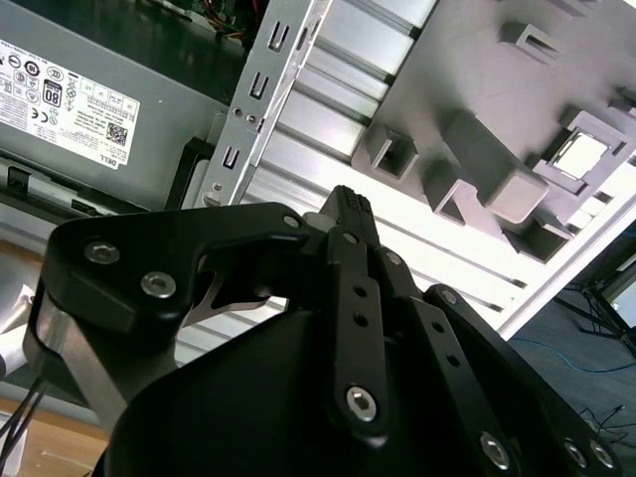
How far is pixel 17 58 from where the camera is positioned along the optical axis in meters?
0.19

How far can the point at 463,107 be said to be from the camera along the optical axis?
332 mm

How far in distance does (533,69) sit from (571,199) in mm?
133

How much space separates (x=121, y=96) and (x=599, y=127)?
357mm

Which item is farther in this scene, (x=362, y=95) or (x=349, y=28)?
(x=362, y=95)

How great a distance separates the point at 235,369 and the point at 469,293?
0.42 meters

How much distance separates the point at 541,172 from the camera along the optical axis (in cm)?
34.8

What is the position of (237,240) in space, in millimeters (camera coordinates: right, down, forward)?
(-20, 1, 97)

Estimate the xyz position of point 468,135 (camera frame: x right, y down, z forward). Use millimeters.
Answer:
(117, -78, 303)

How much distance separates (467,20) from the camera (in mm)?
299

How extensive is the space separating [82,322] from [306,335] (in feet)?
0.14

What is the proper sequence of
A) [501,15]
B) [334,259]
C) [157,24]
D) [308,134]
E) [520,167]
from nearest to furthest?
[334,259], [520,167], [157,24], [501,15], [308,134]

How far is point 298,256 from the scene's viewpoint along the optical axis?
0.11 metres

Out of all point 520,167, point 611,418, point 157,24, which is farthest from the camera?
point 611,418

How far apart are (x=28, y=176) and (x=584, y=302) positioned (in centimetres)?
168.3

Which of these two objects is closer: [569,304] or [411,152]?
[411,152]

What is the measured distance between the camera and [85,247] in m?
0.07

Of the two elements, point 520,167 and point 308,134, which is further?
point 308,134

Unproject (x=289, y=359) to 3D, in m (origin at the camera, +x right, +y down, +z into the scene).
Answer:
(-0.005, 0.024, 0.075)

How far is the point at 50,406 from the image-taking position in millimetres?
875

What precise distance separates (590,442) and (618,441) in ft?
8.37

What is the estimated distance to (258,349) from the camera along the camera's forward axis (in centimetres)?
7.4

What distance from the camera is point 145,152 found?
0.682 feet
